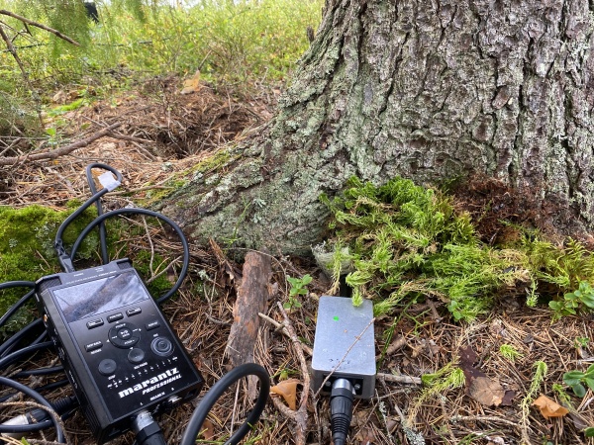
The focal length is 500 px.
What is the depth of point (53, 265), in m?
0.531
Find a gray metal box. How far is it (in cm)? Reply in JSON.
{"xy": [345, 345], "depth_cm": 45.6}
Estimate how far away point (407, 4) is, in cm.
51.1
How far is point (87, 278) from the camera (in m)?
0.474
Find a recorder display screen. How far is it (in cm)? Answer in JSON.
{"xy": [100, 296], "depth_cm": 46.2}
